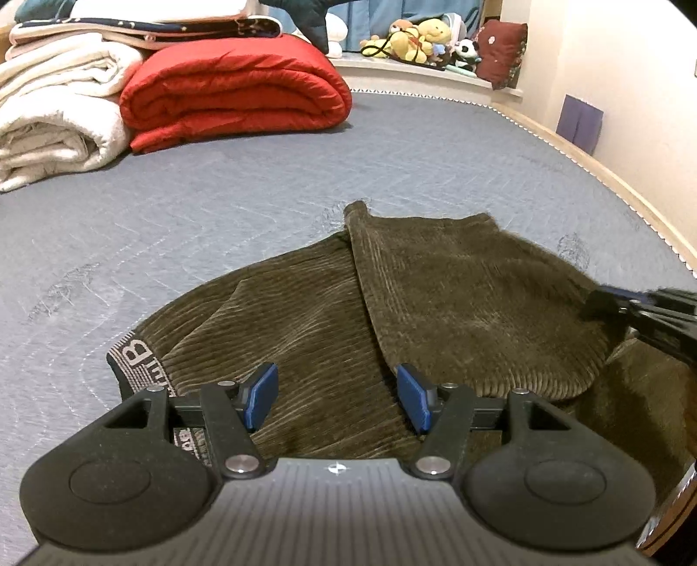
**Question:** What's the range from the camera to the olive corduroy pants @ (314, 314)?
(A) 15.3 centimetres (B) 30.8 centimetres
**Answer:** (B)

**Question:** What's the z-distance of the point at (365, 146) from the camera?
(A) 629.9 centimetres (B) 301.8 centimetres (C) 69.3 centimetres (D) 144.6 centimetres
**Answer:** (C)

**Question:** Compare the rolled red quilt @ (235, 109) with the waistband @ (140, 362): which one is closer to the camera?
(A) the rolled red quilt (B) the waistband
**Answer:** (B)

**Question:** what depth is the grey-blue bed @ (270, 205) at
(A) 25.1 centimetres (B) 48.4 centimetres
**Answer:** (B)

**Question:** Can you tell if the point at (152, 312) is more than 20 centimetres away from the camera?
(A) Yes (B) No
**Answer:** (A)

